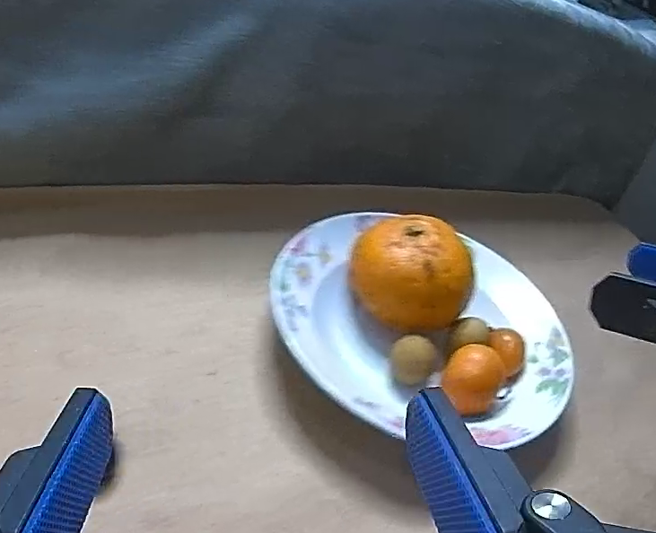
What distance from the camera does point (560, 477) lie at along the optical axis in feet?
0.878

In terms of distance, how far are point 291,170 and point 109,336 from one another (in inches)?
6.63

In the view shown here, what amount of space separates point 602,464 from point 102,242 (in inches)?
12.80

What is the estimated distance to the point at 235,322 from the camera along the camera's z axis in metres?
0.296

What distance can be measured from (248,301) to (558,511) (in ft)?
0.821

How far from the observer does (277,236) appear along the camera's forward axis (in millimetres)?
356

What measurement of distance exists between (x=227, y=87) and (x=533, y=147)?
27.9 cm

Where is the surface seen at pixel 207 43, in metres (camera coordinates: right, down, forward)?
(-0.065, -0.125, 0.286)

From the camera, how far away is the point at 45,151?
11.13 inches

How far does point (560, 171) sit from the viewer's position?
48.6 centimetres

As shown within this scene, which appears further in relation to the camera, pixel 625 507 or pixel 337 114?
pixel 337 114

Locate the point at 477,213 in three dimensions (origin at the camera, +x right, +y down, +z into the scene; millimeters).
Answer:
(123, -43, 439)

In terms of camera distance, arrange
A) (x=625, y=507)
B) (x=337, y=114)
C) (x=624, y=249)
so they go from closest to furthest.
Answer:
(x=625, y=507) < (x=337, y=114) < (x=624, y=249)

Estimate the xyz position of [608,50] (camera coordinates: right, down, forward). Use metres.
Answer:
(0.246, -0.180, 0.405)

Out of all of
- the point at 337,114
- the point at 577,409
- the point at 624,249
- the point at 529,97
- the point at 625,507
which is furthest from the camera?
the point at 624,249

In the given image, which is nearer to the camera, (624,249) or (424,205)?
(424,205)

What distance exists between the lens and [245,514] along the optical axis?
8.45 inches

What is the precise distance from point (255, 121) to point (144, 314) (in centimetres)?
13.4

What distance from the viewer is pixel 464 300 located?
300 mm

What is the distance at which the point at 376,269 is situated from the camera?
0.295m

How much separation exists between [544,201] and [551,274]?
10.4 cm

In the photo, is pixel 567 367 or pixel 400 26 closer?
pixel 567 367

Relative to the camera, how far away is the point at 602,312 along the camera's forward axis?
167 mm
